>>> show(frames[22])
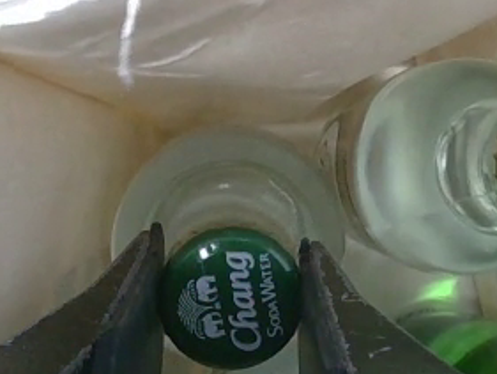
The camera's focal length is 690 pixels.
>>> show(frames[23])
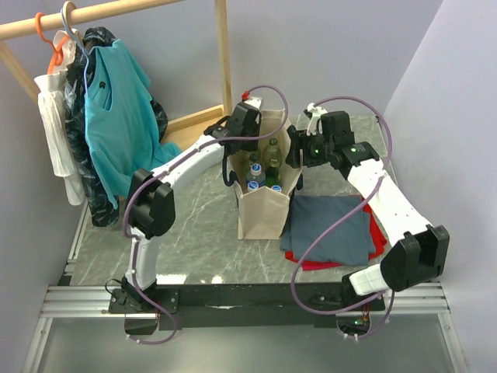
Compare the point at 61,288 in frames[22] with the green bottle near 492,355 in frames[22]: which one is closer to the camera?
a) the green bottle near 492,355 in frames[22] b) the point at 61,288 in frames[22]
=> b
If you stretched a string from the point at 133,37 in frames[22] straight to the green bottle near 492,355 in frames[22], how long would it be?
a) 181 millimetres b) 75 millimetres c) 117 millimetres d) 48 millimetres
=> a
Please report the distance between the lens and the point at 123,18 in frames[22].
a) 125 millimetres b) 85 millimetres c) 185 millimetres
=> b
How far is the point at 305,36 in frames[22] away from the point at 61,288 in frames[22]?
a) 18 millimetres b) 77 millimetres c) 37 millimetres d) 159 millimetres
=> b
